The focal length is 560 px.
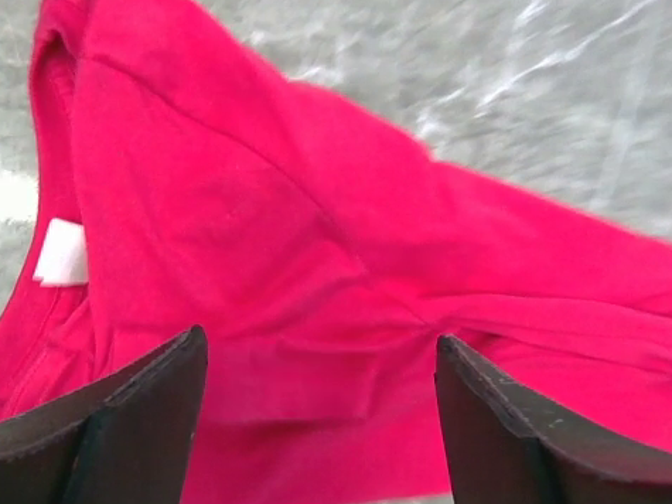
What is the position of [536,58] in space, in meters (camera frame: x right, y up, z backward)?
(0.131, 0.126, -0.364)

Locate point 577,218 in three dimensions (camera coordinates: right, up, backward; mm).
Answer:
(160, 22, -365)

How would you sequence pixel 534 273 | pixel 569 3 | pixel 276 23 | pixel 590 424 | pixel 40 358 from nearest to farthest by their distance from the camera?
pixel 590 424 → pixel 40 358 → pixel 276 23 → pixel 534 273 → pixel 569 3

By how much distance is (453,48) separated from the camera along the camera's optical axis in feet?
1.109

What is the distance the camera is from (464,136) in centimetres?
33.7

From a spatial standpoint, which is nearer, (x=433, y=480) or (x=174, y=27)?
(x=174, y=27)

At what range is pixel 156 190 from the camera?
0.824ft

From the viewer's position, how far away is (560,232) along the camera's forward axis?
35.7cm

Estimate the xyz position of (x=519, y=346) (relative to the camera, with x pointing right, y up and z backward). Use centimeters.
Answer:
(11.2, -5.7, -33.3)

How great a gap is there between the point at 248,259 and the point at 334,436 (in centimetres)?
10.3

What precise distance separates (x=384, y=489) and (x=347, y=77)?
226 mm

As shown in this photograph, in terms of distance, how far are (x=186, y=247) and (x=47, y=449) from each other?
184 mm

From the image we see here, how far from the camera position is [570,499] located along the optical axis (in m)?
0.061

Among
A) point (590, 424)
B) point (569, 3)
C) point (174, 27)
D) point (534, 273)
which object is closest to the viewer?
point (590, 424)

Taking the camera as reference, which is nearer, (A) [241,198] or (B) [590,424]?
(B) [590,424]

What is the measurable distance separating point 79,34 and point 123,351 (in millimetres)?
136

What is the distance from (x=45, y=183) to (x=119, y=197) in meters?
0.031

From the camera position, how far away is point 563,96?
1.219ft

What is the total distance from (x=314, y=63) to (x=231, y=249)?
0.114 meters

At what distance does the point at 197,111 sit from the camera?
10.39 inches

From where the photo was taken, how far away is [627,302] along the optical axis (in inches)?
14.65

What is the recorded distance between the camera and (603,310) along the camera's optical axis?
0.354 metres

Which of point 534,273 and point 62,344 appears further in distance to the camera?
point 534,273
